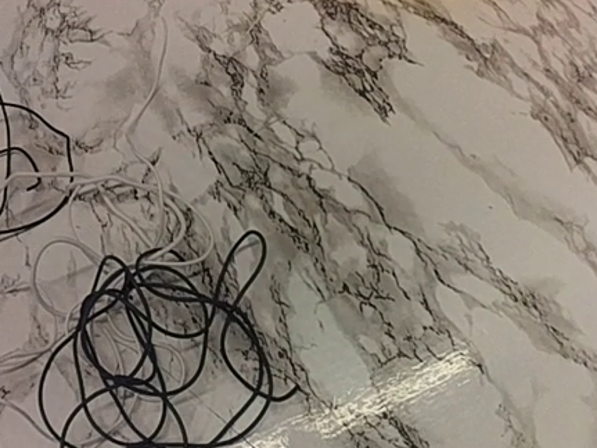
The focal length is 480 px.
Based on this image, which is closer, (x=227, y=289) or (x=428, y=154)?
(x=227, y=289)

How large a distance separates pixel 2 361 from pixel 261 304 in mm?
143

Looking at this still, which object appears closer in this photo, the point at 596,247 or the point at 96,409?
the point at 96,409

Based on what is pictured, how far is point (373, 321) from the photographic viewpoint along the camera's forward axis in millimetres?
222

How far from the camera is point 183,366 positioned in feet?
0.686

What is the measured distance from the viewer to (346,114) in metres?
0.277

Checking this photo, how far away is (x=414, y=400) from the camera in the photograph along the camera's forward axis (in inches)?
8.05

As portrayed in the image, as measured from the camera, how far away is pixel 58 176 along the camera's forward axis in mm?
260

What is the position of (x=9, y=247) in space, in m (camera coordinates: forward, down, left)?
(0.241, 0.010, 0.167)

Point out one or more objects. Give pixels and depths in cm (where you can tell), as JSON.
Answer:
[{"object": "coiled black cables", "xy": [143, 348]}, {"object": "table", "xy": [575, 251], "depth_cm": 23.8}]

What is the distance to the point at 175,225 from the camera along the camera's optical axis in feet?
0.804

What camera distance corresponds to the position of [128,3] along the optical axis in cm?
33.2

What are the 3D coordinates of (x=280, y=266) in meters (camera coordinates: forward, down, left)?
(0.235, 0.021, 0.009)

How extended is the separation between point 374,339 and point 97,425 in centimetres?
13.9

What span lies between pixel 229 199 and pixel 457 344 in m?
0.138

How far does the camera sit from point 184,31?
31.3 cm

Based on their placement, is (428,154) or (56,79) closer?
(428,154)

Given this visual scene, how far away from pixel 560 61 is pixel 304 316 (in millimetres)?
268
